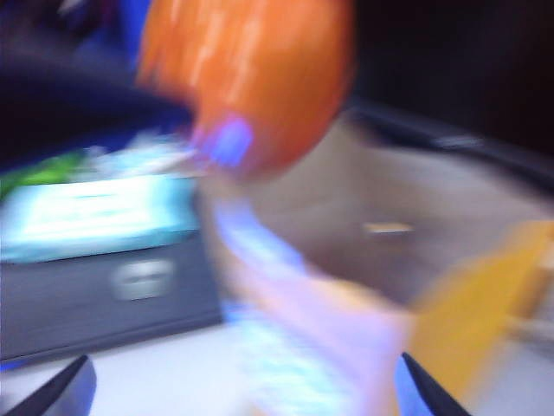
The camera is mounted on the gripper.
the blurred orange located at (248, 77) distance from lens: 13 cm.
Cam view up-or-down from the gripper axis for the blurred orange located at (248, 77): Up.
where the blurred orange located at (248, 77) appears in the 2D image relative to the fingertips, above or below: Above.
